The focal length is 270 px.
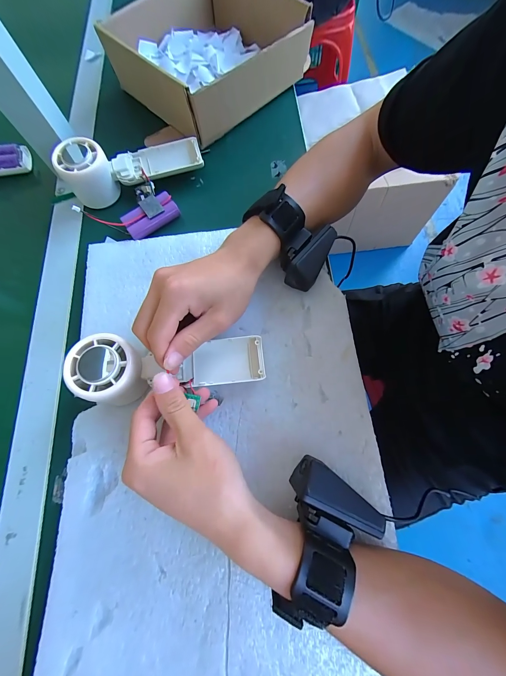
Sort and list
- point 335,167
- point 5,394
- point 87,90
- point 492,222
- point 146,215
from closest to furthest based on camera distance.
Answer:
1. point 492,222
2. point 335,167
3. point 146,215
4. point 87,90
5. point 5,394

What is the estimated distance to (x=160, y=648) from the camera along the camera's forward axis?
20.7 centimetres

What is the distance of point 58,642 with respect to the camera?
0.681 ft

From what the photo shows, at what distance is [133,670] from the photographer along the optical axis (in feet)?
0.67

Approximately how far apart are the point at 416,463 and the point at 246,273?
1.279ft

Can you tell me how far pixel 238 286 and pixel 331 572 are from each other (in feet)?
0.67

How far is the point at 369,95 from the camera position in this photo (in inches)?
40.47

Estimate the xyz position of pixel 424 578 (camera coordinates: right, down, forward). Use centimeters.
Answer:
(11.6, 16.3, 18.6)

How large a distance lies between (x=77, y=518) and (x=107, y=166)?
37.4cm

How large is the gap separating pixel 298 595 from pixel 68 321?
1.054ft

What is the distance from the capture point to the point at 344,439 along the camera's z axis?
247mm

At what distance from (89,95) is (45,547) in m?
0.59

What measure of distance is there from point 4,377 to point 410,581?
1059 mm

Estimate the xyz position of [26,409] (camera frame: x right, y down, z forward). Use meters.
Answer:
(-0.232, 0.073, 0.281)

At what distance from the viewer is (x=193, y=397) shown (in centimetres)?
23.6

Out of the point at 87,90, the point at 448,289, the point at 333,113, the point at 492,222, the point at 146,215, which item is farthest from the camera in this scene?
the point at 333,113

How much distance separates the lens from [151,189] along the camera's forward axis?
33.1 centimetres

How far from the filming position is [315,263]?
27.1 cm

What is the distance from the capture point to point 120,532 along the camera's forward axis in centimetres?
23.4

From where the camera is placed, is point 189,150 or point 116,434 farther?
point 189,150

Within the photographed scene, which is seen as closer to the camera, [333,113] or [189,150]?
[189,150]

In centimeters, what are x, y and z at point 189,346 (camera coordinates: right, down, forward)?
(-5.1, 0.7, 21.8)

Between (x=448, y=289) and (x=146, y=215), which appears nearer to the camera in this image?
(x=448, y=289)
